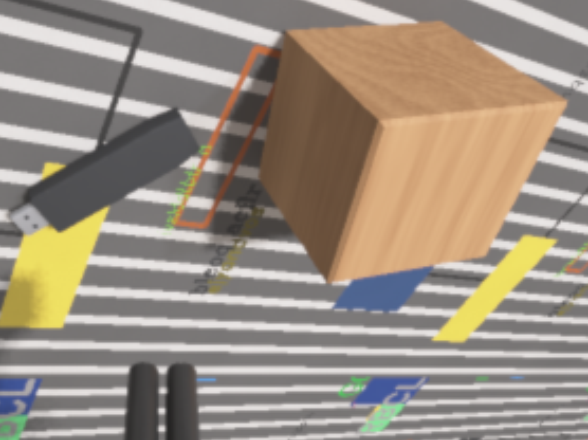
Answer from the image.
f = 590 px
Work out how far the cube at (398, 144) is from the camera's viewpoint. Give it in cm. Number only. 11.3
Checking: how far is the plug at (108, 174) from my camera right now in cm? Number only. 13.2
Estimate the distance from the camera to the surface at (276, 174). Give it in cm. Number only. 14.9
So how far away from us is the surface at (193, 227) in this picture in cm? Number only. 16.3
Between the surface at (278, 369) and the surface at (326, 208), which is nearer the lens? surface at (326, 208)
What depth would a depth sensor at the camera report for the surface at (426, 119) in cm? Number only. 11.2
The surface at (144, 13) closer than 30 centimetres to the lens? Yes
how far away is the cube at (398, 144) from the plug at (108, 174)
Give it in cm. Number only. 6.4
